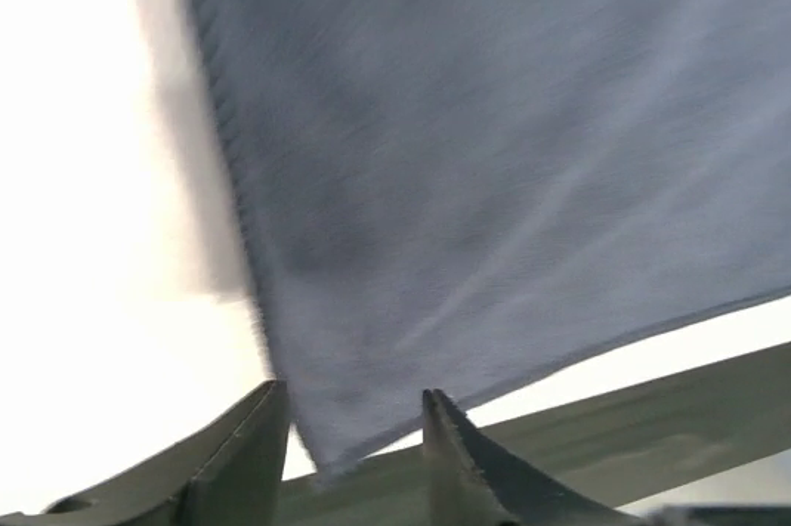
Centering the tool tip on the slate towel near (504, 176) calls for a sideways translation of 4 centimeters to the right.
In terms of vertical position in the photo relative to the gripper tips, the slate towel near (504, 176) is further up.
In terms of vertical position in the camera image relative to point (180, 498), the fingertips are further up.
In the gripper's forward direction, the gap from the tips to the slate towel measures 6 centimeters.
